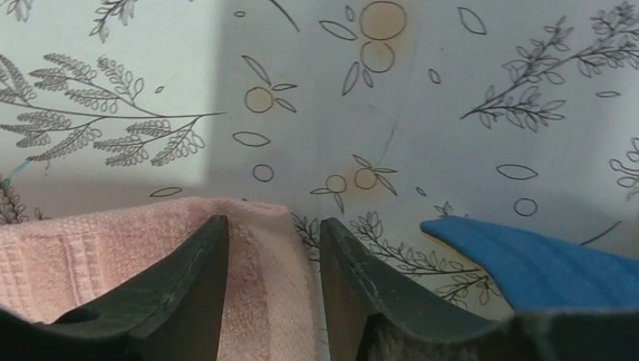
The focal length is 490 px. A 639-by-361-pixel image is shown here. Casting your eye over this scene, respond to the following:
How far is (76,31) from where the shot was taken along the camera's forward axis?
14.2 cm

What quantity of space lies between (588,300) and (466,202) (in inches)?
1.66

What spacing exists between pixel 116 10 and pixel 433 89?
0.097 m

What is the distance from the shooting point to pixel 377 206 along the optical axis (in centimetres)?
15.2

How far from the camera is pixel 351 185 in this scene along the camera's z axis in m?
0.151

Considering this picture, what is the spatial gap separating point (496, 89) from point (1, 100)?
0.155 meters

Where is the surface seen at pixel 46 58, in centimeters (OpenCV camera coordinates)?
(-8.7, -3.9, 14.4)

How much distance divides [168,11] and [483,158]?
103mm

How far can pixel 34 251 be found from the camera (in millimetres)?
137

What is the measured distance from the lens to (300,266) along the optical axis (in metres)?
0.152

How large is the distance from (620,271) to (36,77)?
17.5cm

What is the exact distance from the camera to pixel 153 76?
14.5 centimetres

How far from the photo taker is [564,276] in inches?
4.86

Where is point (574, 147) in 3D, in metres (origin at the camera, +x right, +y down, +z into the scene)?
(0.073, -0.010, 0.145)

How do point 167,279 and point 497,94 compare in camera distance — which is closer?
point 167,279

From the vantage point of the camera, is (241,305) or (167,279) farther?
(241,305)

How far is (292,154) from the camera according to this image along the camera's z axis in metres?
0.149

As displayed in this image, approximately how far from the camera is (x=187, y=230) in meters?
0.142

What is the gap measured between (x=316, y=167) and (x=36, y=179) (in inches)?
3.74

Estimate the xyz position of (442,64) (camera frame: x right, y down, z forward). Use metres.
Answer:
(0.035, -0.033, 0.140)

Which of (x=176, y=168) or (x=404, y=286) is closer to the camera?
(x=404, y=286)
